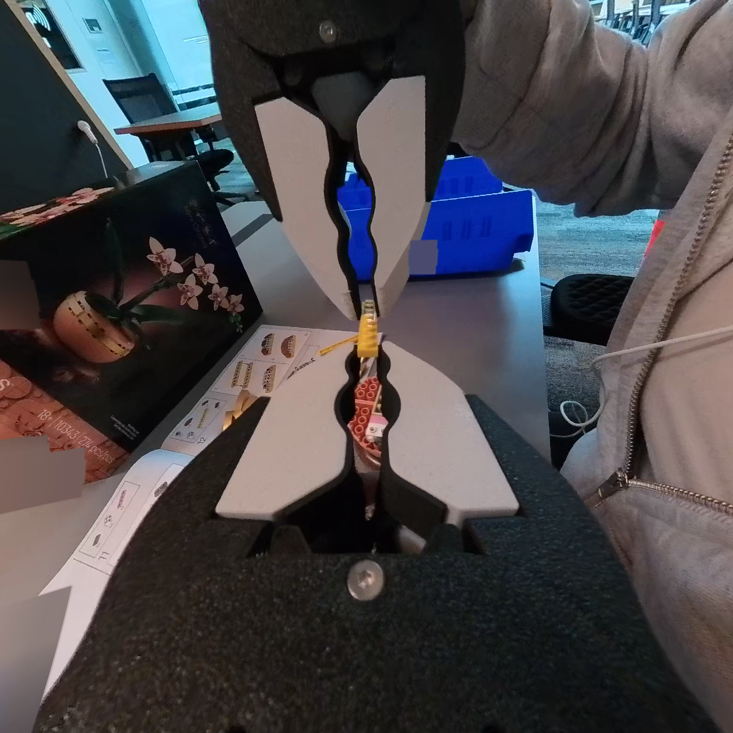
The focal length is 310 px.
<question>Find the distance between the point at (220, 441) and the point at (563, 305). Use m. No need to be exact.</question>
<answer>around 0.44 metres</answer>
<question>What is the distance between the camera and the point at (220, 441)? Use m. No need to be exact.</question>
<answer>around 0.08 metres</answer>
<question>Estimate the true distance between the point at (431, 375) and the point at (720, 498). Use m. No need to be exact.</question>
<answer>around 0.11 metres</answer>
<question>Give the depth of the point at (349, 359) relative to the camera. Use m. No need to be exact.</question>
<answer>around 0.11 metres</answer>
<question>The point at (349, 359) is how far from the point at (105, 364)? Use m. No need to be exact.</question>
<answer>around 0.27 metres</answer>
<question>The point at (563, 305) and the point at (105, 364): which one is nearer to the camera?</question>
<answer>the point at (105, 364)</answer>
